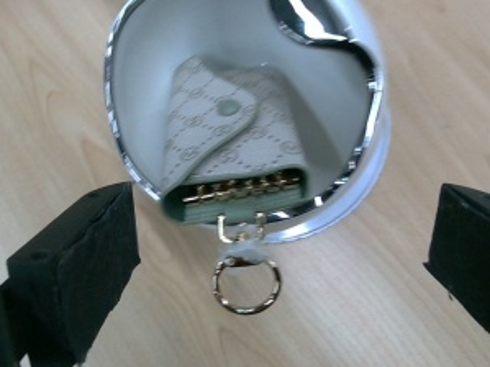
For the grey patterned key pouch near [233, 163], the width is 6 centimeters.
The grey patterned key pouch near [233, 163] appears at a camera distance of 15 centimeters.
